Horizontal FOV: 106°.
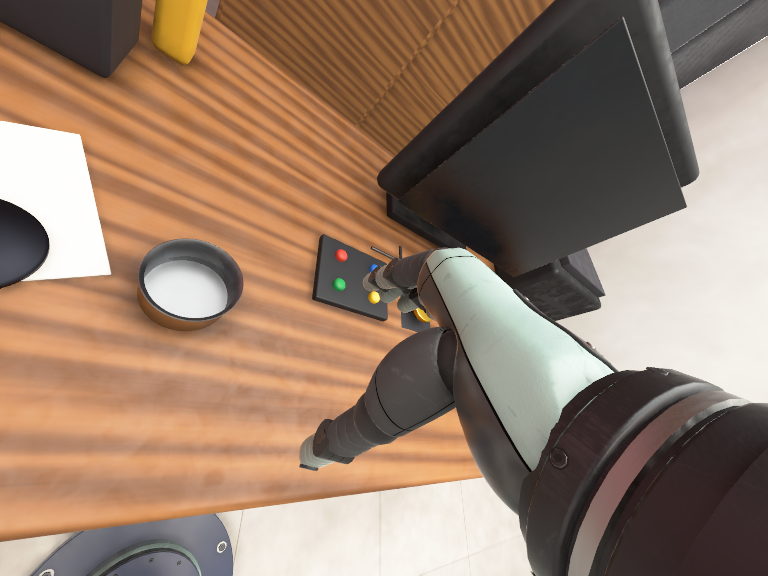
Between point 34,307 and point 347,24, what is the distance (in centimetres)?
179.6

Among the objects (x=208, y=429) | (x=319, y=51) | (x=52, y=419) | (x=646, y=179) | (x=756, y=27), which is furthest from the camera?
(x=756, y=27)

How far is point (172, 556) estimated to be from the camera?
73.6 cm

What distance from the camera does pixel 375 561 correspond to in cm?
119.5

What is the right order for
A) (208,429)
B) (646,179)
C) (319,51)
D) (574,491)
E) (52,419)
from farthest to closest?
(319,51)
(646,179)
(208,429)
(52,419)
(574,491)

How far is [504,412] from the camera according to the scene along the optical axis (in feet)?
0.231

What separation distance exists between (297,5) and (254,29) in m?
0.261

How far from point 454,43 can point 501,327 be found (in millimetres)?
2017

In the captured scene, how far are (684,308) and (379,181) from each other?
6.909 ft

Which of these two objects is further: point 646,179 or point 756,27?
point 756,27

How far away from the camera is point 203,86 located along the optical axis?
56.6 cm

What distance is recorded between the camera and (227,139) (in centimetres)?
55.8

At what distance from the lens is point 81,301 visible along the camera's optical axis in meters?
0.342

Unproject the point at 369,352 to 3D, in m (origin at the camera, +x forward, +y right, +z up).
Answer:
(0.597, -0.030, -0.133)

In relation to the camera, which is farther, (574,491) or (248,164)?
(248,164)

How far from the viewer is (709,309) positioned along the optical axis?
64.63 inches

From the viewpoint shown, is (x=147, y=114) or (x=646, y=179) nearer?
(x=147, y=114)

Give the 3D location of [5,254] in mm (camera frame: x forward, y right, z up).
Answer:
(306, -399, 35)

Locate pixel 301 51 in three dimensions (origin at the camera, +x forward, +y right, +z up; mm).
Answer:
(1574, -447, 1282)

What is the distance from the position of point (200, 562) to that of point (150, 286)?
928mm

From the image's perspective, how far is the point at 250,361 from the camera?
0.440m

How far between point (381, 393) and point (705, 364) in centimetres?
233.4

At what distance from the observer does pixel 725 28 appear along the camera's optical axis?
1.898 meters
